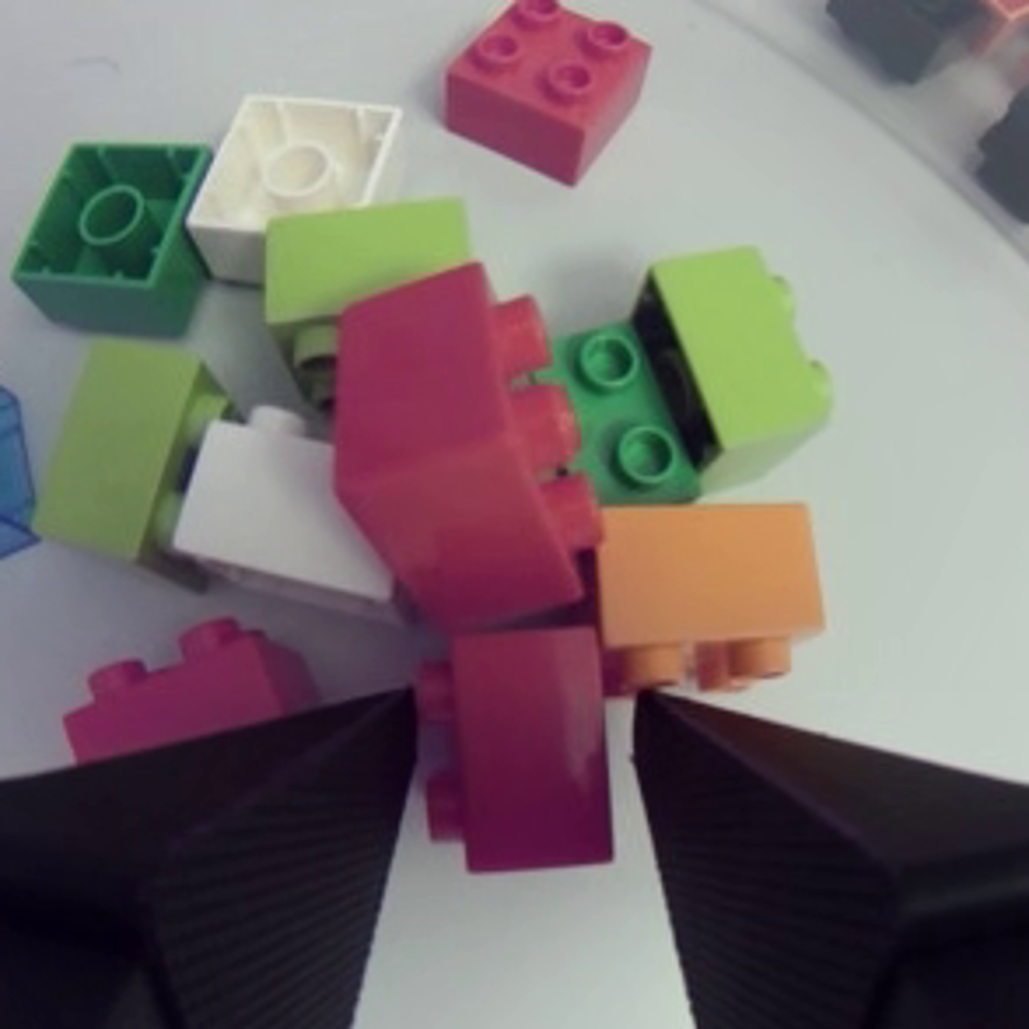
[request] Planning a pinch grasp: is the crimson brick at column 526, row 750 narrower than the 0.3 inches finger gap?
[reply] no
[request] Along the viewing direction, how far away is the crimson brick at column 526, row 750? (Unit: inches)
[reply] The z-distance from the camera to the crimson brick at column 526, row 750 is 3.7 inches.
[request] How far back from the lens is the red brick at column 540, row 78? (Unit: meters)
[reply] The red brick at column 540, row 78 has a depth from the camera of 0.141 meters.
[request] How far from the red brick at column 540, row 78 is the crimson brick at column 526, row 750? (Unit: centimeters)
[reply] Taking depth into account, the crimson brick at column 526, row 750 and the red brick at column 540, row 78 are 12.2 centimeters apart.
